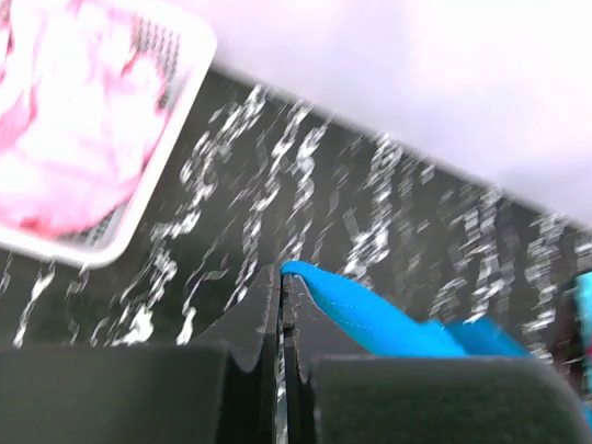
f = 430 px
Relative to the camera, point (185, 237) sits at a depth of 56.9 cm.
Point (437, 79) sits 59.0 cm from the camera.
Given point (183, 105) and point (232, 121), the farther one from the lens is point (232, 121).
